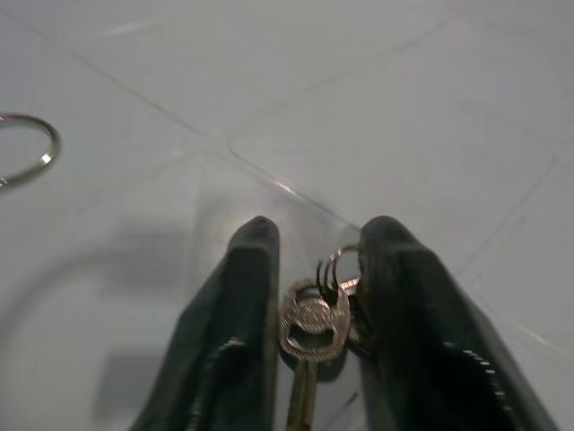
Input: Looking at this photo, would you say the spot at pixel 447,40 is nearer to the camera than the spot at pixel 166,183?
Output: Nope.
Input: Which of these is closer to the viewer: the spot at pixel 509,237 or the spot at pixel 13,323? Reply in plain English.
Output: In the comparison between the spot at pixel 509,237 and the spot at pixel 13,323, the closer to the camera is the spot at pixel 13,323.
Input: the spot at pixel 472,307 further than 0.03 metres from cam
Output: Yep.
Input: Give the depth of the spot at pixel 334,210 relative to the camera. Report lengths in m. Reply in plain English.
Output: The z-distance from the camera to the spot at pixel 334,210 is 0.130 metres.
